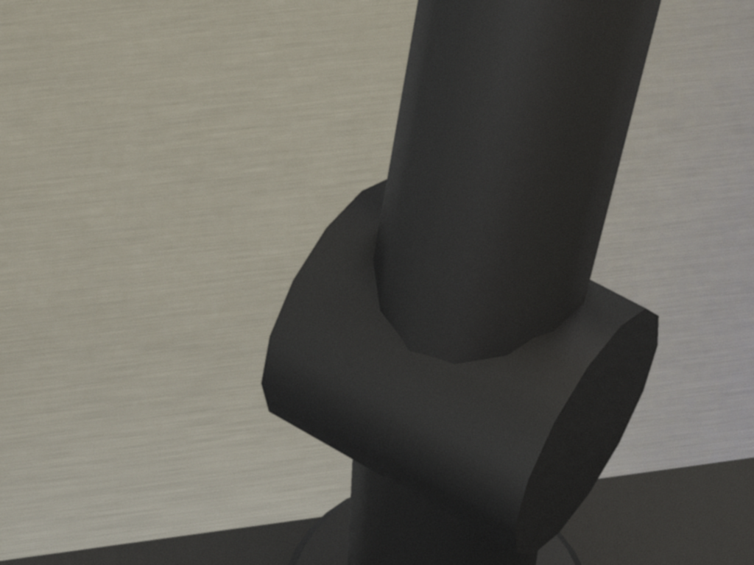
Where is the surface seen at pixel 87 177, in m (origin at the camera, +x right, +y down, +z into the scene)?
(-0.258, -0.093, 2.078)

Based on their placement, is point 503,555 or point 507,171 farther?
point 503,555

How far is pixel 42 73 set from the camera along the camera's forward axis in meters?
2.16

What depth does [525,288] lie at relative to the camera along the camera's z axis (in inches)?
28.90

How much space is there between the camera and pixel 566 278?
740 millimetres

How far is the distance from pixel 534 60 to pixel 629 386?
168 millimetres

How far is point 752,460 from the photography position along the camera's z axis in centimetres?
100.9

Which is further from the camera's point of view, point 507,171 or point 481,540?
point 481,540

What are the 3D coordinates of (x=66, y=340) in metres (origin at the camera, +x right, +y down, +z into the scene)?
(-0.260, 0.048, 1.957)

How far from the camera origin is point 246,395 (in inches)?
75.80

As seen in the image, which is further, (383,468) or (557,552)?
(557,552)

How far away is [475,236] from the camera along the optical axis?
28.38 inches

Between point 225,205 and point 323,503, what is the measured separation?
1.086 ft

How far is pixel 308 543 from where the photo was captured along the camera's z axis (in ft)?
3.05

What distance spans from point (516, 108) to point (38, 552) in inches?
47.22

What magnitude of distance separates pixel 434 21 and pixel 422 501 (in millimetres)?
193

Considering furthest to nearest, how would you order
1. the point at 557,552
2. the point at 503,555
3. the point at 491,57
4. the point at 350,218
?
the point at 557,552 > the point at 503,555 > the point at 350,218 > the point at 491,57

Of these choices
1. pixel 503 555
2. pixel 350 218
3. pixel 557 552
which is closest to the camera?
pixel 350 218

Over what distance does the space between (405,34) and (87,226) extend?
0.38 m

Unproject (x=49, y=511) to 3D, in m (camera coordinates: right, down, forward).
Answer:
(-0.258, 0.181, 1.843)

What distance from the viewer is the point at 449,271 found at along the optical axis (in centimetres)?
73.4

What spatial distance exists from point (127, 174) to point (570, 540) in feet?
3.81

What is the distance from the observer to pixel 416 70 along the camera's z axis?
0.71 meters
